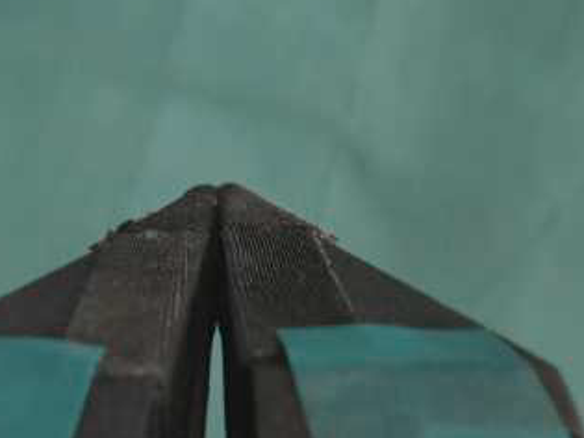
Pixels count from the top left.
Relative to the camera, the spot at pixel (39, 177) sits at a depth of 43.7 cm.
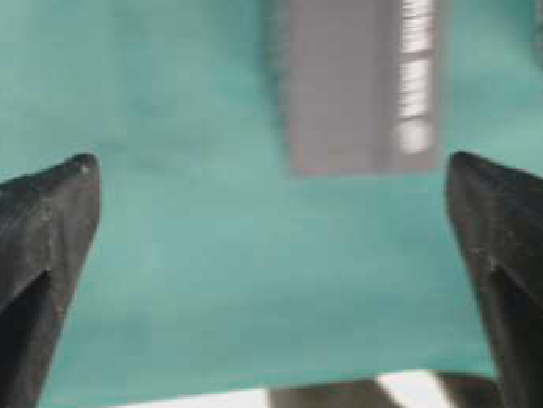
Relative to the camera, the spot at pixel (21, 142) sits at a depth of 41.2 cm.
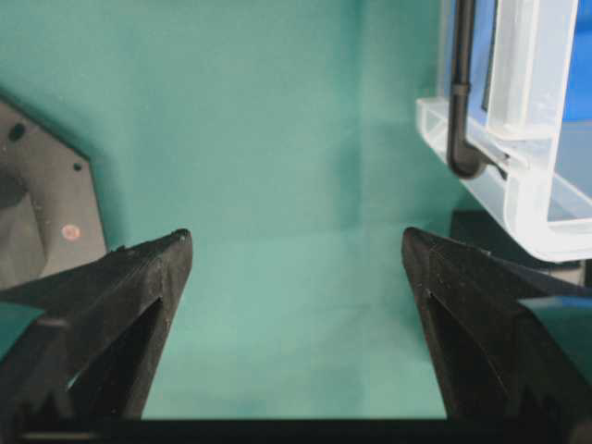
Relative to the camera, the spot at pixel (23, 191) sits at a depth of 37.8 cm.
